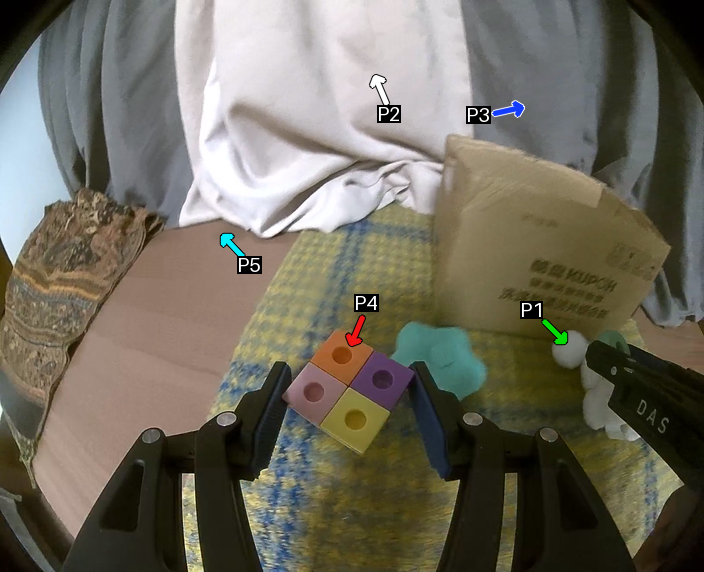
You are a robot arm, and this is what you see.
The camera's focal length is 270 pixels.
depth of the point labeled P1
Approximately 186mm.
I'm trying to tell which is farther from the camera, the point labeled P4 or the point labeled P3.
The point labeled P3.
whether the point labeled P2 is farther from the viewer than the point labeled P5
No.
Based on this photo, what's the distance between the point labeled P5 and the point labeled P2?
Approximately 334mm.
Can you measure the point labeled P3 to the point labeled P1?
Approximately 336mm.
